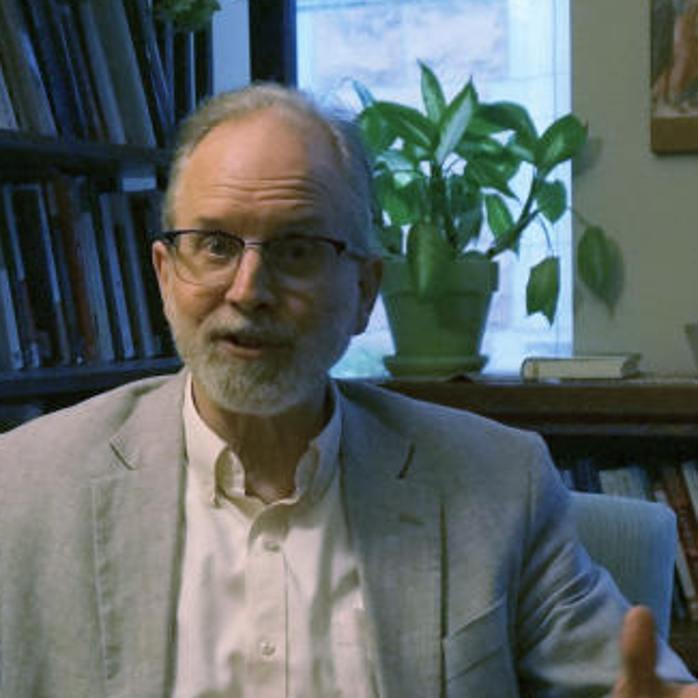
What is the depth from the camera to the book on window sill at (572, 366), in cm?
280.3
